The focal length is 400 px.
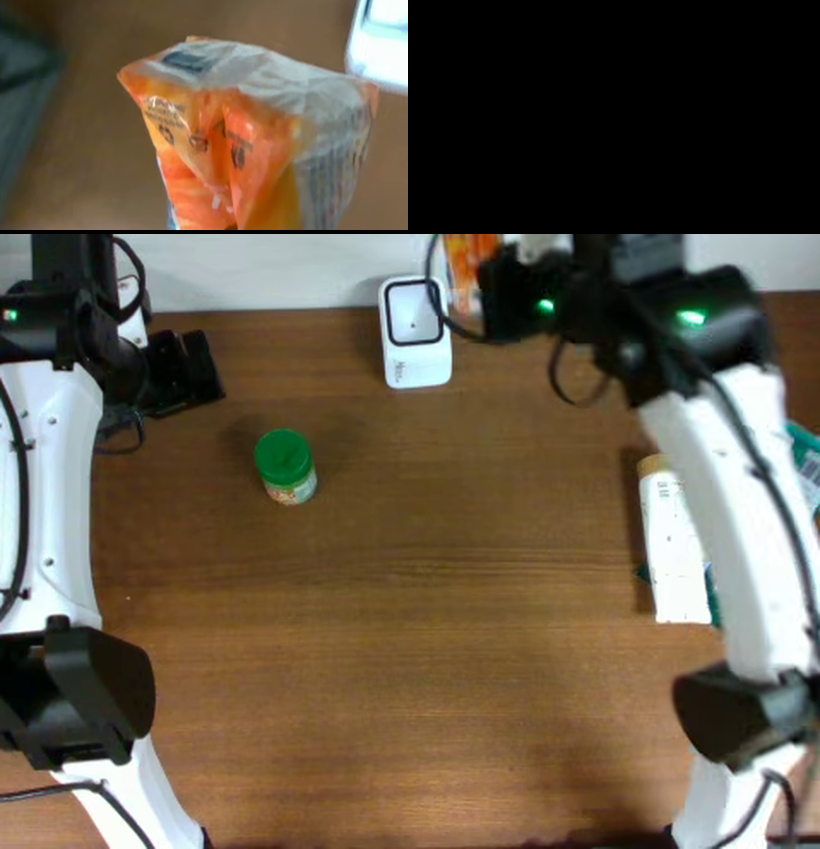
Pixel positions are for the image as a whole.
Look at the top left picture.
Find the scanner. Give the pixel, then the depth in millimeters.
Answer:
[402,10], 380 millimeters

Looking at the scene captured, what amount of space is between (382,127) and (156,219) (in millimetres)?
301

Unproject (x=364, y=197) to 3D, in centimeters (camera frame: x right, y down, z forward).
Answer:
(17.2, 8.8, 41.4)

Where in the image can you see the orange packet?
[247, 153]

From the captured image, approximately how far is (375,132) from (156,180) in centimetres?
28.5

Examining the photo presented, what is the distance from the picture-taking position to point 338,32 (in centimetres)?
47.9

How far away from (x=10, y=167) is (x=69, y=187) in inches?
4.25

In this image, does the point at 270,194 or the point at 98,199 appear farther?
the point at 98,199

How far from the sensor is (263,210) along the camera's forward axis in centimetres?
7.0

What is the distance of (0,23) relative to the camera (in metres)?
0.617

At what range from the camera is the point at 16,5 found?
80.8 centimetres

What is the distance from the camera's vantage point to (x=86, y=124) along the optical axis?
0.635 metres

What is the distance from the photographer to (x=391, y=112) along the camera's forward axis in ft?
1.388

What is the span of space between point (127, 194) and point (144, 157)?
0.176 feet

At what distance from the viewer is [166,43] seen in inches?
23.90

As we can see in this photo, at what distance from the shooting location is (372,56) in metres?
0.429

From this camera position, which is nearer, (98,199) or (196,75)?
(196,75)

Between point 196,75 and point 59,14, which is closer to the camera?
point 196,75

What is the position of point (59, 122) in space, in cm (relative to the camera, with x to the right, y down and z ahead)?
(-22.0, 1.1, 66.4)
